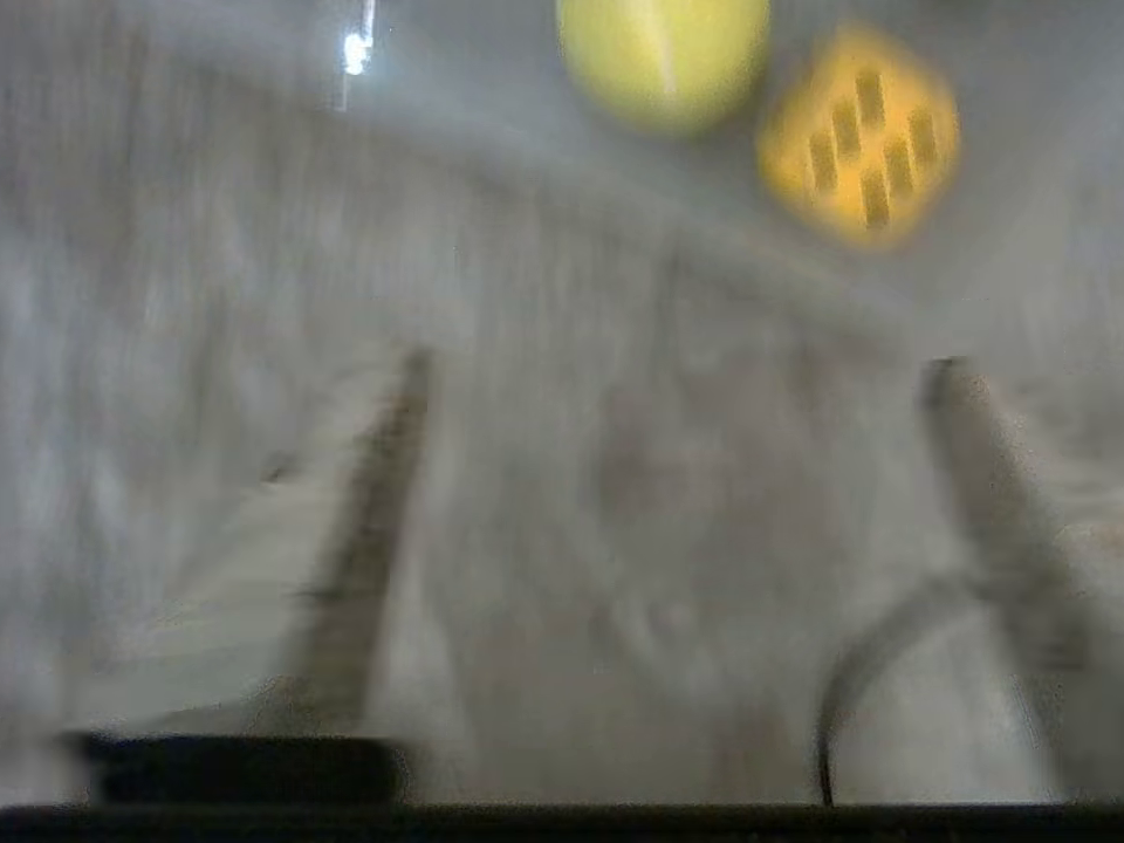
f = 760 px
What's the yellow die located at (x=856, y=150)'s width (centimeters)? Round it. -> around 6 cm
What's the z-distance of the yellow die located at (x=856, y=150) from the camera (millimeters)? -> around 247 mm
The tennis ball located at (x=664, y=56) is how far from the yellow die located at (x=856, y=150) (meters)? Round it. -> around 0.07 m
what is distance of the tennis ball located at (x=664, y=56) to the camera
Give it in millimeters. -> around 232 mm
